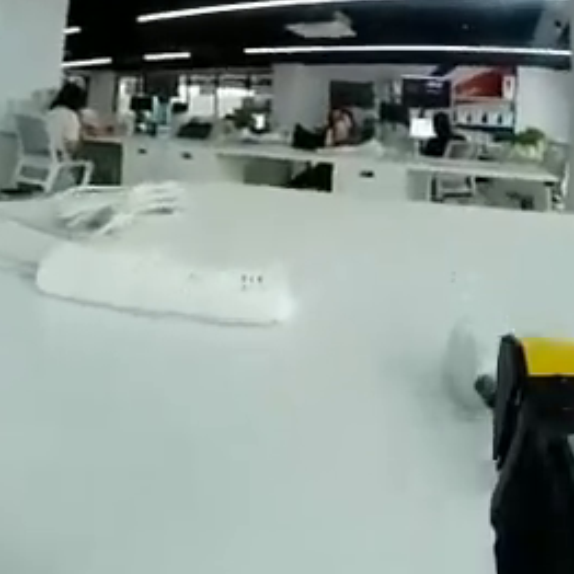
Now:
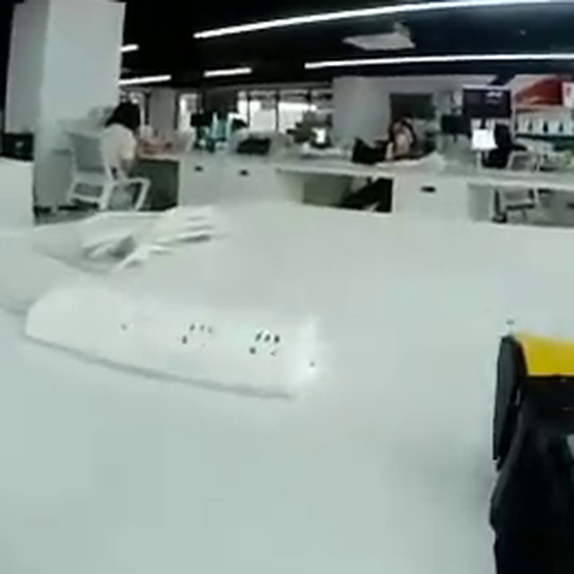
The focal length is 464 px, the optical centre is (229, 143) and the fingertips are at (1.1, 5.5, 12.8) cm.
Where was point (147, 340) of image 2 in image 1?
[149, 287]
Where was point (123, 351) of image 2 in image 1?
[127, 297]
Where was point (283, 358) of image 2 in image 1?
[268, 294]
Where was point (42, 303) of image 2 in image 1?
[47, 262]
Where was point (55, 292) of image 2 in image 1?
[56, 253]
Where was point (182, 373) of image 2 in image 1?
[183, 310]
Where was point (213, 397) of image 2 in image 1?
[206, 334]
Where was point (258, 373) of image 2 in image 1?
[248, 308]
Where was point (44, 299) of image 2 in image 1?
[48, 258]
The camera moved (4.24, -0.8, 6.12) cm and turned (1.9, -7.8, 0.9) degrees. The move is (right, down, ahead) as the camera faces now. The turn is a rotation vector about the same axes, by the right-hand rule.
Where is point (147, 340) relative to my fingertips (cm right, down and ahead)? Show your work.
Match in image 1: (149, 287)
Lens distortion: large, but it has little effect on this depth
Corrected for the turn = (149, 287) rotated by (-1.9, 7.8, -0.9) degrees = (215, 303)
Parallax in x = 215 - 147 = 68 px
Pixels from centre = 215 - 229 = -14 px
Depth = (focal length × move right - pixels from centre × move ahead) / parallax = (464 × 4.24 - (-14) × 6.12) / 68 = (1967.36 - (-85.68)) / 68 = 2053.04 / 68 = 30.2 cm
Right of the camera ≈ -5.7 cm
Down from the camera ≈ 13.9 cm
From the fingertips = (right, down, depth) - fingertips = (-5.7, 13.9, 30.2) - (1.1, 5.5, 12.8) = (-6.8, 8.4, 17.4) cm
Would the fingertips close on that exact spot? no
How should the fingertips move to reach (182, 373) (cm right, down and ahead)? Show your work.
Match in image 1: (183, 310)
Lens distortion: large, but it has little effect on this depth
Corrected for the turn = (183, 310) rotated by (-1.9, 7.8, -0.9) degrees = (249, 327)
Parallax in x = 249 - 182 = 67 px
Pixels from centre = 249 - 229 = 20 px
Depth = (focal length × move right - pixels from centre × move ahead) / parallax = (464 × 4.24 - 20 × 6.12) / 67 = (1967.36 - 122.4) / 67 = 1844.96 / 67 = 27.5 cm
Right of the camera ≈ -3.0 cm
Down from the camera ≈ 14.9 cm
From the fingertips = (right, down, depth) - fingertips = (-3.0, 14.9, 27.5) - (1.1, 5.5, 12.8) = (-4.1, 9.4, 14.7) cm
Would the fingertips close on that exact spot? no
